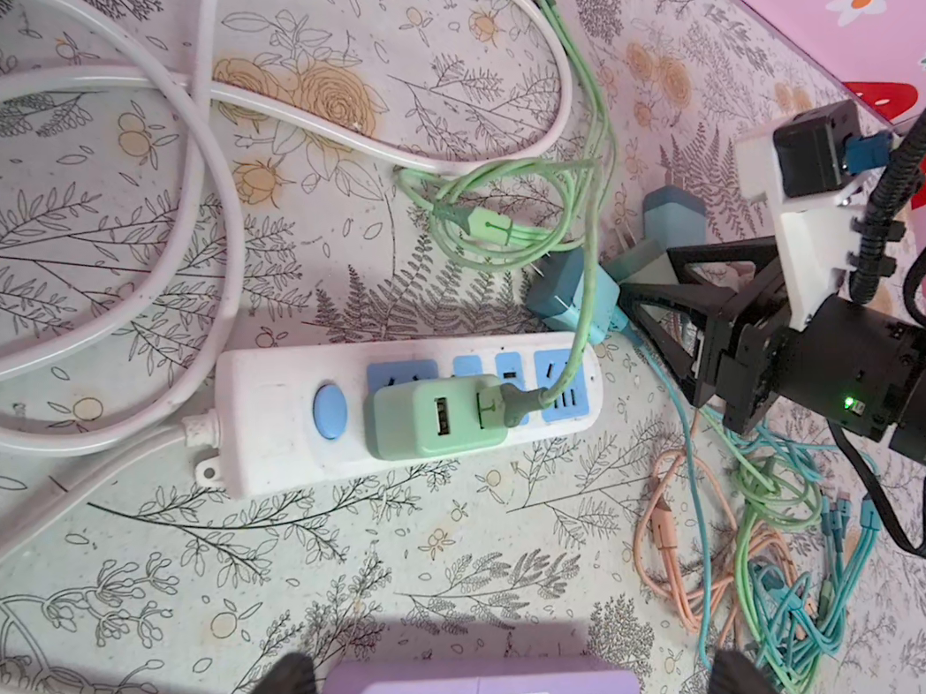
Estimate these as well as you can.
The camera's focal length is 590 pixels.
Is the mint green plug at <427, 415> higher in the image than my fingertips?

Yes.

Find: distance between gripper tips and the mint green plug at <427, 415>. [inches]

4.6 in from the fingertips.

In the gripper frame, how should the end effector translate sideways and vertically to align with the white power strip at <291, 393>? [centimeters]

Move the gripper 8.6 cm left and 3.0 cm down.

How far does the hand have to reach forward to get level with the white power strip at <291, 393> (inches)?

That'd be 5.0 in.

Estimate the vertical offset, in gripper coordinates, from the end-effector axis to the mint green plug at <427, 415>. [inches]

The up/down offset of the mint green plug at <427, 415> from the tool axis, in the tool frame, is 1.1 in down.

